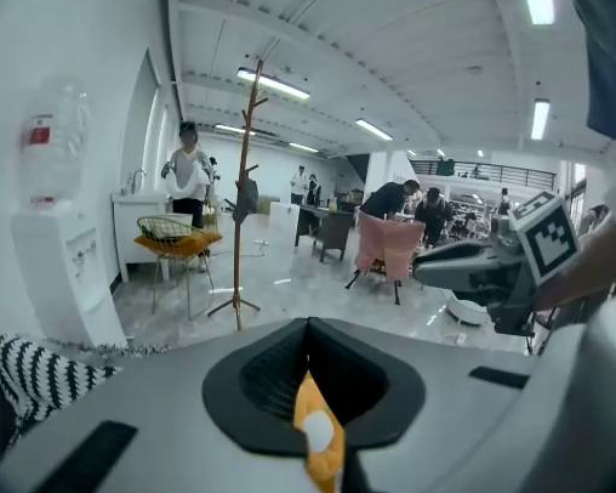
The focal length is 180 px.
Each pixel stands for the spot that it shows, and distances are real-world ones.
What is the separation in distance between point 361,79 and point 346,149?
3.03 m

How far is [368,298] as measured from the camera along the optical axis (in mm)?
1860

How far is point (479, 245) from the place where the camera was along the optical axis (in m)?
0.18

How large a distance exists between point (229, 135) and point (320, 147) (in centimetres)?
273.7

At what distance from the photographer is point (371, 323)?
146.5 cm

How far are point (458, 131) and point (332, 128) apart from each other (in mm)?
3060

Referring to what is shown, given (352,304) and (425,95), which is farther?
(425,95)

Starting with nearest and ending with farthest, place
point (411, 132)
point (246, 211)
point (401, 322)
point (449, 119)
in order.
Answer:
point (246, 211) < point (401, 322) < point (449, 119) < point (411, 132)

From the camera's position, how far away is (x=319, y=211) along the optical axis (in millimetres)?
2621

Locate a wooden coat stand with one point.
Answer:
(238, 260)

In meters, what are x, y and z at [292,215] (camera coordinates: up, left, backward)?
(0.674, 0.331, -3.931)

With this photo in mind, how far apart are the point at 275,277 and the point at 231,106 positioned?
416.1 cm

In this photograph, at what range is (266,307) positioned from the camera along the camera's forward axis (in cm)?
148.5

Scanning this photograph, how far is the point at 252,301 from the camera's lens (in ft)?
5.01

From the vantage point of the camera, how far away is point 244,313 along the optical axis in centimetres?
136.1

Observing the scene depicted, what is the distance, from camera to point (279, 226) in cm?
434.1

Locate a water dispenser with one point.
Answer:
(61, 256)

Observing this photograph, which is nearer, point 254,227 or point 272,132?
point 254,227

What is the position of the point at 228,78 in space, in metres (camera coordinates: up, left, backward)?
(2.948, 1.435, -2.342)
